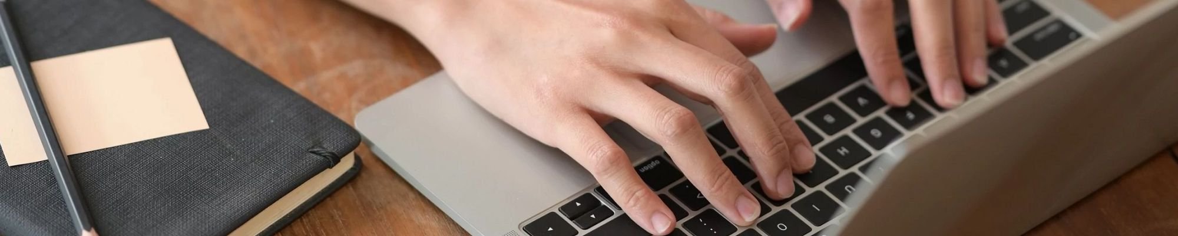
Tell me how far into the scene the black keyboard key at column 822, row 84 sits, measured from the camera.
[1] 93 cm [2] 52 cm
1
